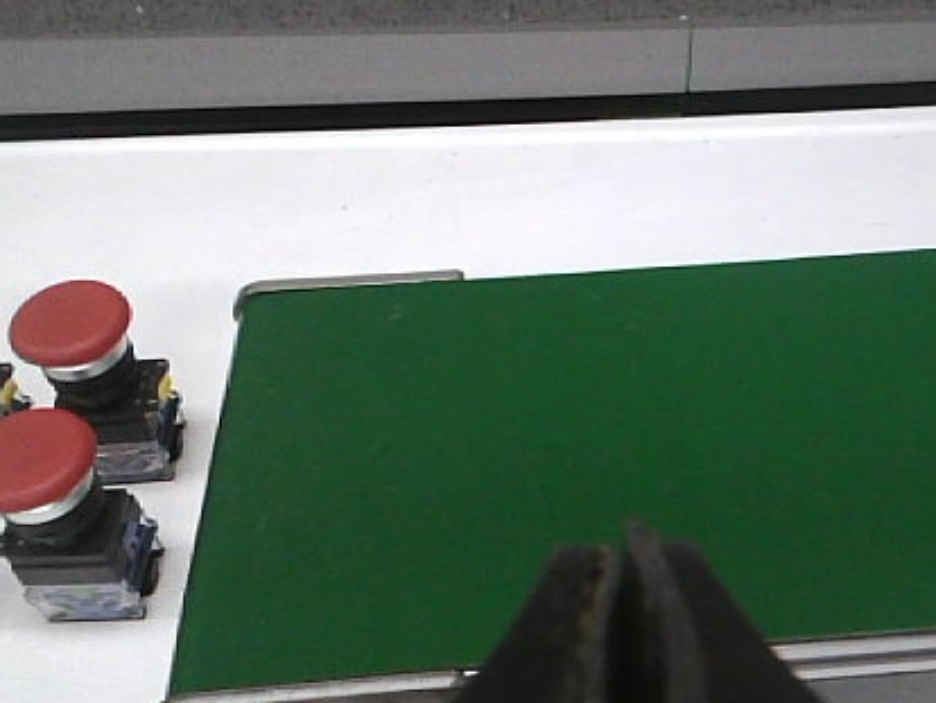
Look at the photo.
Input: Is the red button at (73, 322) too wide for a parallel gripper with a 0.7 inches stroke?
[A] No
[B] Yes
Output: B
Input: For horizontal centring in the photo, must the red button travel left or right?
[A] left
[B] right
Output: B
